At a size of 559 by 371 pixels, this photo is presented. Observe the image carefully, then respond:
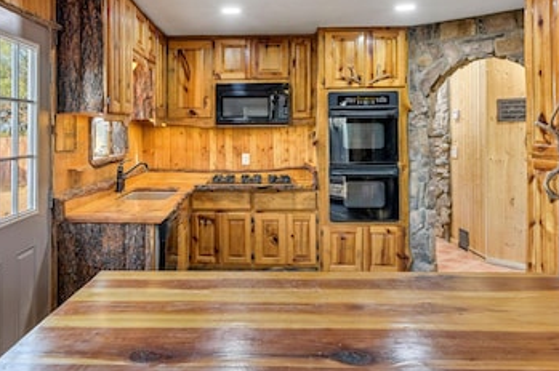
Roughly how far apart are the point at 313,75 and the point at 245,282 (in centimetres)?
328

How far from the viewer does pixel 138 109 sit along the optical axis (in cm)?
332

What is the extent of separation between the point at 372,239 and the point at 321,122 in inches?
46.6

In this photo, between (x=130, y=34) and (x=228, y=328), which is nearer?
(x=228, y=328)

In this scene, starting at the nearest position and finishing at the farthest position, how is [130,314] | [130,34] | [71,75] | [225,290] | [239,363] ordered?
[239,363] < [130,314] < [225,290] < [71,75] < [130,34]

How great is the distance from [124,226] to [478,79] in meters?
4.24

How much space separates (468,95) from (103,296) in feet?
16.5

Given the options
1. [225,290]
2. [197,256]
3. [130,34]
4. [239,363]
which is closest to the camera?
[239,363]

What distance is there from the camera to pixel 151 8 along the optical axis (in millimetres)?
3186

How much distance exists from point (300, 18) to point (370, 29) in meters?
0.78

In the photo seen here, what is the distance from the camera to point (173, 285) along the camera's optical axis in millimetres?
1308

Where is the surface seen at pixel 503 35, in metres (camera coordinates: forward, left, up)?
(3.84, -1.85, 1.29)

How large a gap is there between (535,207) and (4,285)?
320 centimetres

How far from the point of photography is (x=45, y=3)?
2.23 metres

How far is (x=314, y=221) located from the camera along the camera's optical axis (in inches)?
168

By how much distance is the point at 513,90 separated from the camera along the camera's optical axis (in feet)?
15.6

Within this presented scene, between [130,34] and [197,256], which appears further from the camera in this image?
[197,256]

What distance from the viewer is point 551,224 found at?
9.77ft

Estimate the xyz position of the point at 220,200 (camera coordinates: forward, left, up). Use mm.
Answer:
(4113, 592, -126)

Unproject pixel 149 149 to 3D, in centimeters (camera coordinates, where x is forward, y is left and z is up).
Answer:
(445, 141, 40)

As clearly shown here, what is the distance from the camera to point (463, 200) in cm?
545

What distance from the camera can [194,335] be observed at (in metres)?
1.01

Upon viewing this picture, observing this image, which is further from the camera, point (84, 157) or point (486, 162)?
point (486, 162)
